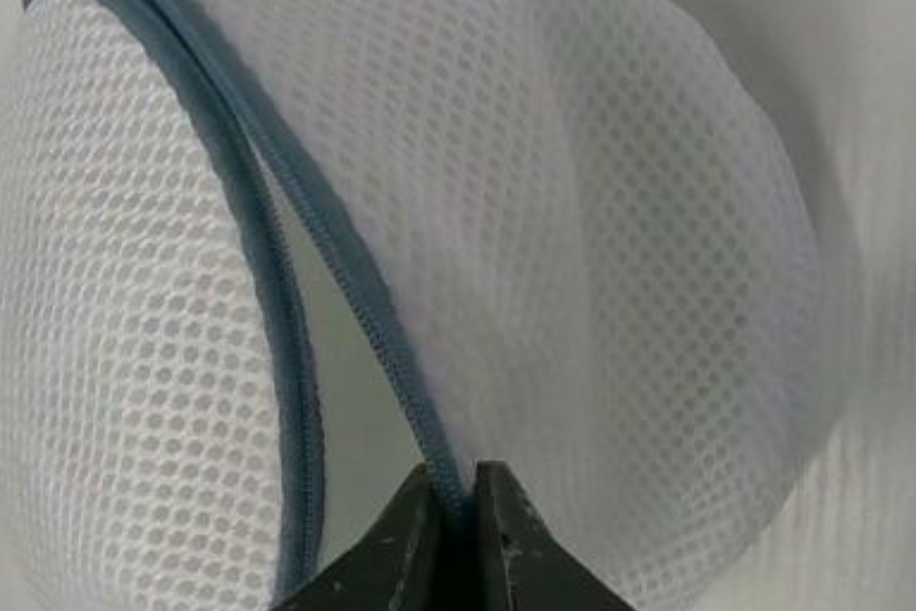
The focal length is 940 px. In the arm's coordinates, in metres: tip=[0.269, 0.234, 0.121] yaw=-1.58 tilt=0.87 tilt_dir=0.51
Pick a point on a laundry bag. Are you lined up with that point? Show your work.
Laundry bag: at (545, 199)
Spot straight below the gripper: (674, 380)
Gap right in the image ≈ 0.007 m (as if seen from straight overhead; perspective puts the point's pixel left of the landing spot)
Gap up in the image ≈ 0.044 m
Image right, in the arm's axes = (cos(yaw), sin(yaw)) = (cos(-1.58), sin(-1.58)) = (-0.009, -1.000)
Image up, in the arm's axes = (-sin(yaw), cos(yaw)) = (1.000, -0.009)
Move = gap right × image right + gap up × image up = 0.007 × (-0.009, -1.000) + 0.044 × (1.000, -0.009) = (0.044, -0.007) m
Target = tip + move = (0.269, 0.234) + (0.044, -0.007) = (0.313, 0.227) m
Length of the move = √(0.044² + (-0.007)²) = 0.045 m
Lined up (within 0.02 m)? 0.045 ≥ 0.02, so no
